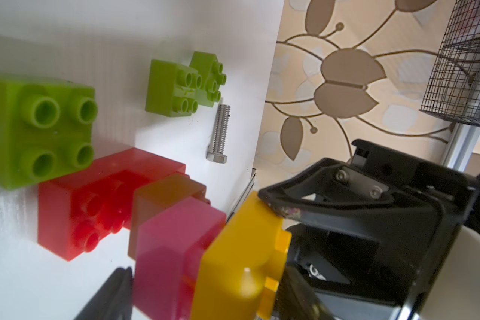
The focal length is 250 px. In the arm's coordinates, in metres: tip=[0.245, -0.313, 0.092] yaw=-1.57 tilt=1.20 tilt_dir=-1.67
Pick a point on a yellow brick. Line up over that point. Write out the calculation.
Yellow brick: pixel (237, 273)
Where the gripper would land: (97, 236)
Error right in the picture ≈ -0.005 m, ignoring height (the point only appears right of the landing spot because of the viewpoint)
Error up in the picture ≈ 0.019 m, ignoring height (the point only appears below the landing spot because of the viewpoint)
Picture right, in the arm's axes = (cos(yaw), sin(yaw)) = (cos(-1.57), sin(-1.57)) = (0.001, -1.000)
Picture up, in the arm's axes = (-sin(yaw), cos(yaw)) = (1.000, 0.001)
Move = error right * picture right + error up * picture up = -0.005 * (0.001, -1.000) + 0.019 * (1.000, 0.001) = (0.019, 0.005) m
Target = tip + move = (0.245, -0.313) + (0.019, 0.005) = (0.264, -0.308) m
Distance to move = sqrt(0.019^2 + 0.005^2) = 0.01965 m
Lined up already (within 0.02 m)? 0.01965 < 0.02, so yes
